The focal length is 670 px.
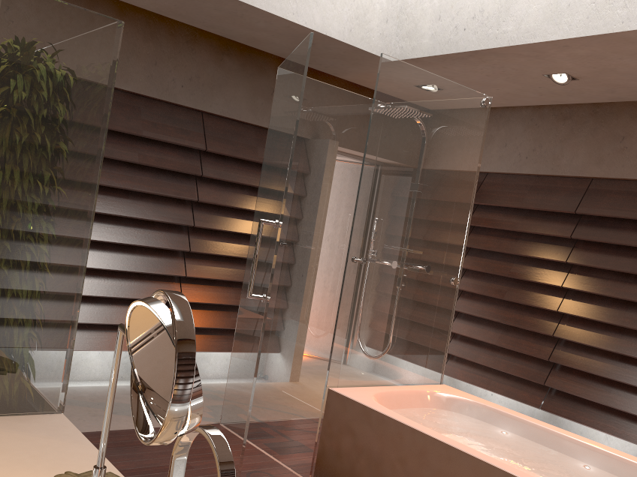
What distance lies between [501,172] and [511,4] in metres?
2.06

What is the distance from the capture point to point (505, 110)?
226 inches

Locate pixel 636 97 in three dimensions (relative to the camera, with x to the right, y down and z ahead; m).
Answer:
(2.13, -0.95, 4.52)

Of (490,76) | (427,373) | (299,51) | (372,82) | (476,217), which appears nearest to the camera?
(299,51)

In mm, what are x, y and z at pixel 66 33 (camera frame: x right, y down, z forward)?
(-717, -584, 1888)

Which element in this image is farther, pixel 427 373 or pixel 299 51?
pixel 427 373

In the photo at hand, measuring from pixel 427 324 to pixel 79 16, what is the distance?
8.35ft

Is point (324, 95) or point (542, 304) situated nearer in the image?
point (324, 95)

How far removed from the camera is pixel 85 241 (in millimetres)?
1989

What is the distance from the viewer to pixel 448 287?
3.86 meters

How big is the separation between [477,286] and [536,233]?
70 cm

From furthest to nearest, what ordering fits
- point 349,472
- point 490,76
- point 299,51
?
1. point 490,76
2. point 299,51
3. point 349,472

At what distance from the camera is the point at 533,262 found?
5364 millimetres

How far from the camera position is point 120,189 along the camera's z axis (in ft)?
15.2

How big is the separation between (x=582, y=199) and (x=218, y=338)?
2.99 meters

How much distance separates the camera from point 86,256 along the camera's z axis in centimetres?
200

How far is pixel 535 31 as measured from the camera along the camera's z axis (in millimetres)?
3738

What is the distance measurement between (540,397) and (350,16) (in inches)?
124

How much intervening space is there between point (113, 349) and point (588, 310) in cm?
343

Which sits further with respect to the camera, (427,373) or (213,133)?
(213,133)

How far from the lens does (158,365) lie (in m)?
0.79

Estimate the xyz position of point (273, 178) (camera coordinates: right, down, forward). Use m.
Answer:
(-0.24, -0.32, 3.54)

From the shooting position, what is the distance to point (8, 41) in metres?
1.80
